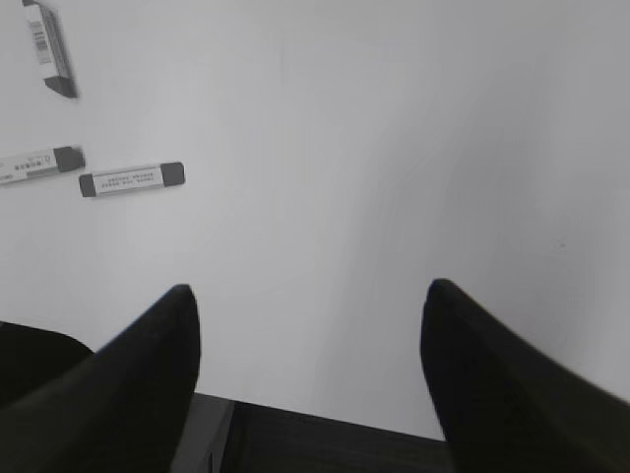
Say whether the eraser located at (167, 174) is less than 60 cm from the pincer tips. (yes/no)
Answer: Yes
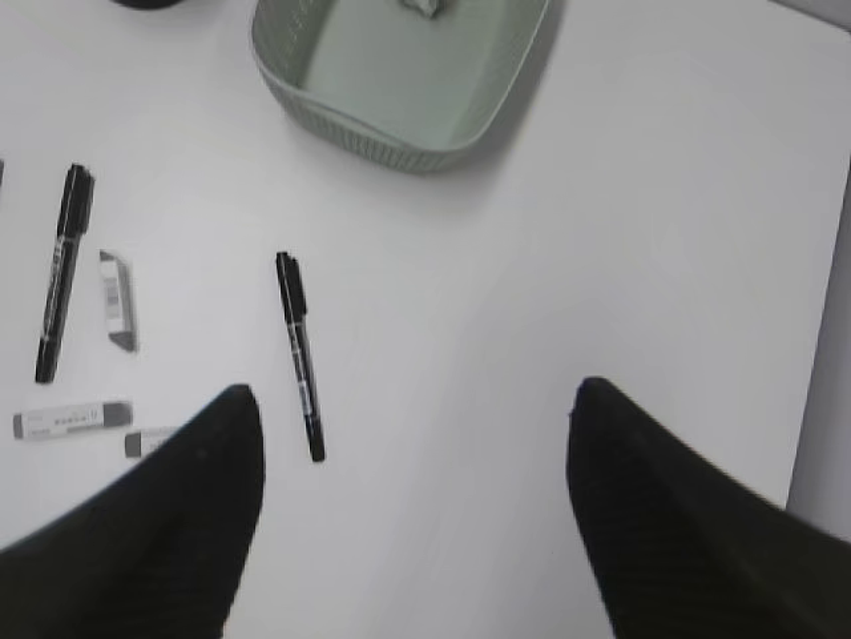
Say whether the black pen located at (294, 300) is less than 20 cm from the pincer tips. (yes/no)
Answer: No
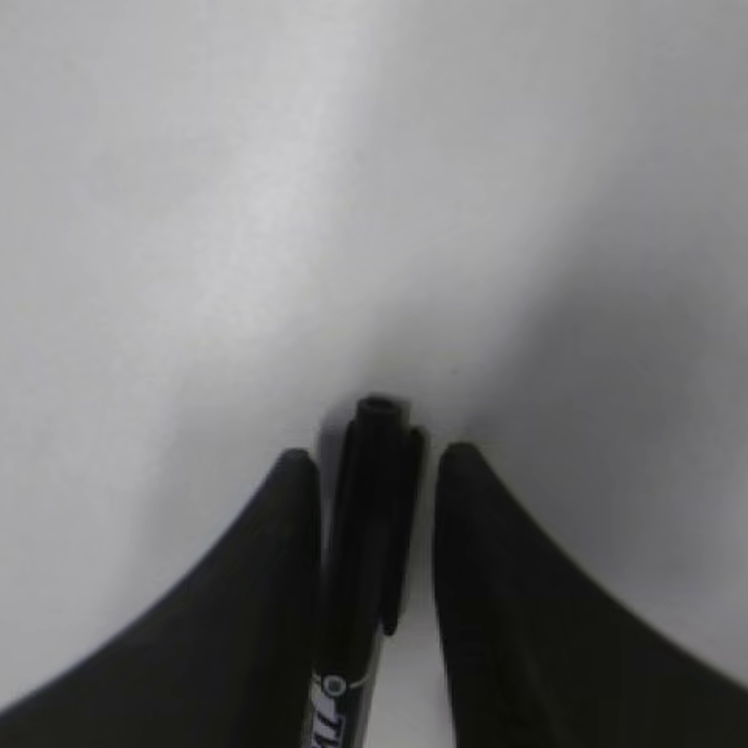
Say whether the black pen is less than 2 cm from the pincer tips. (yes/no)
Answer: Yes
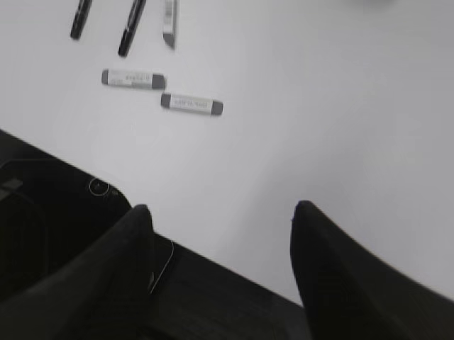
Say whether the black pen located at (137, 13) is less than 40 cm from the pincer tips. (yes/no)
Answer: Yes
